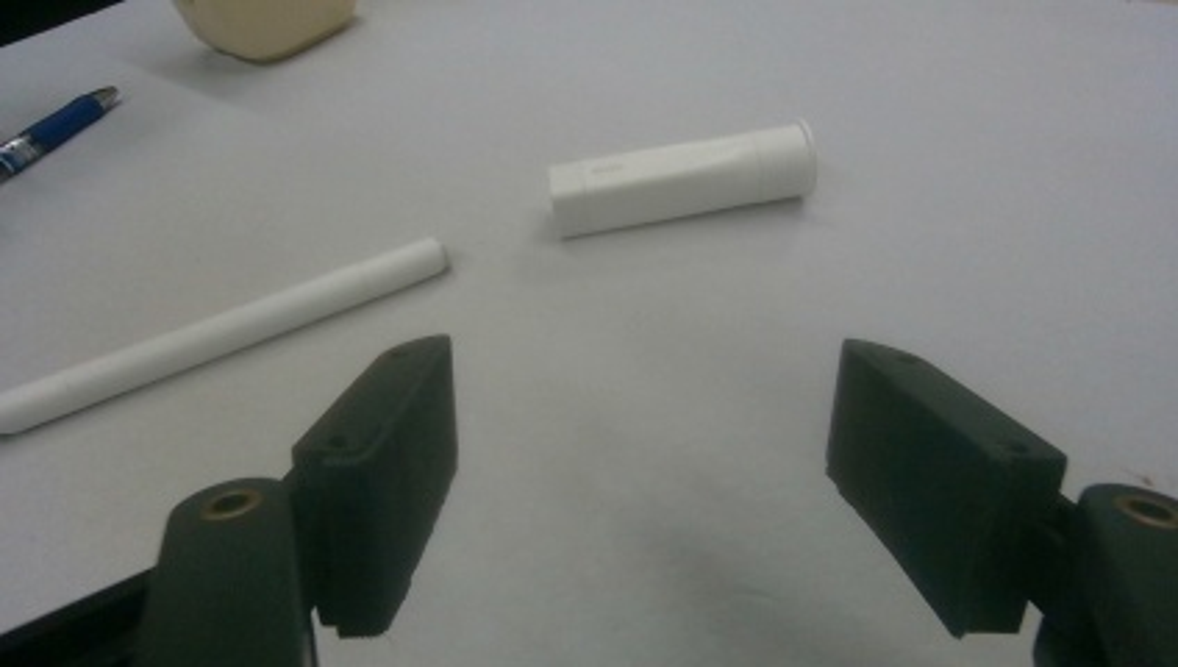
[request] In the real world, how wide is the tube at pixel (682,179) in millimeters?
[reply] 24mm
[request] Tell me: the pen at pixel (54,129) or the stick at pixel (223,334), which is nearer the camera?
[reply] the stick
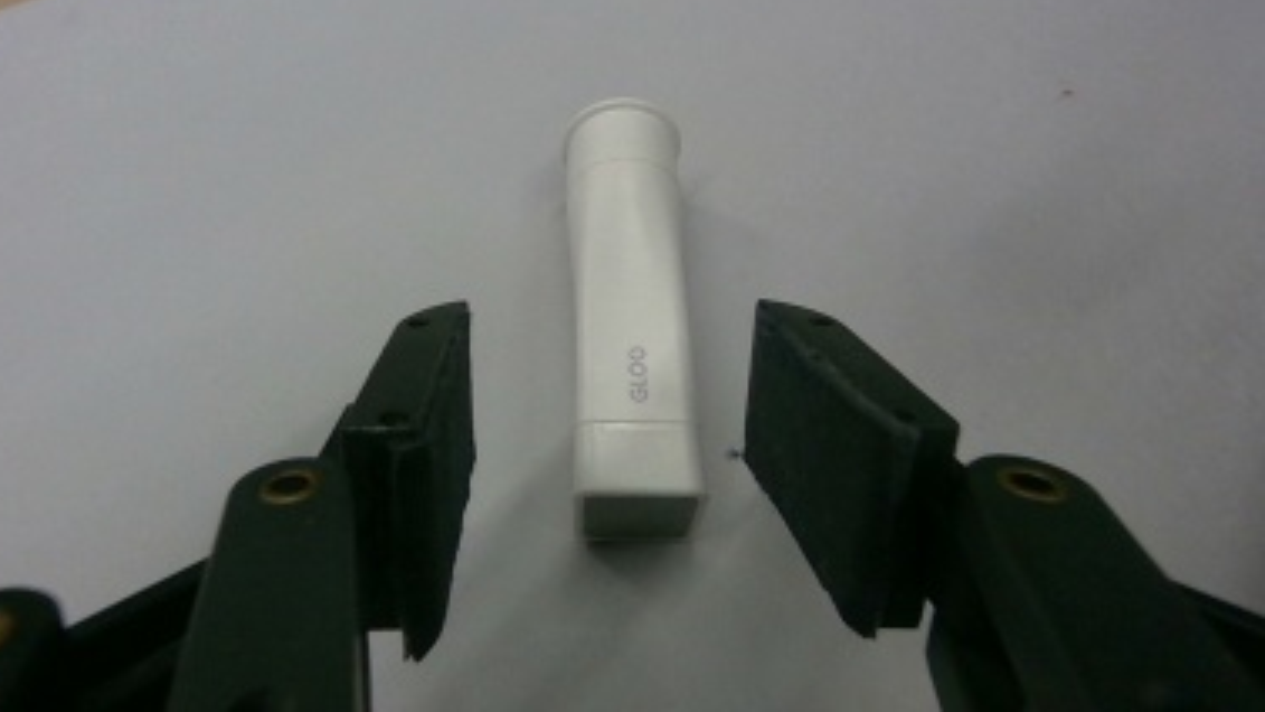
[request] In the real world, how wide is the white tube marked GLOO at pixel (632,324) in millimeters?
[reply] 20mm
